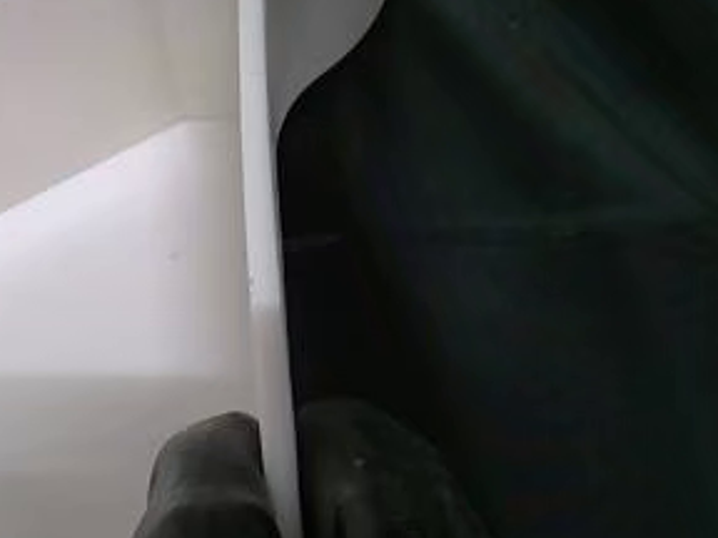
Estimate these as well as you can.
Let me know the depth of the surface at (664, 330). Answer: Maybe 5.5 in.
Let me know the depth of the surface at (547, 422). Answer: Maybe 5.2 in.
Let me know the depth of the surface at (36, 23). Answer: Maybe 5.1 in.
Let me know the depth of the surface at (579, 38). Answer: Maybe 6.7 in.
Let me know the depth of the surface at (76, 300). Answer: Maybe 5.7 in.
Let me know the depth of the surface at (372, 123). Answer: Maybe 6.3 in.
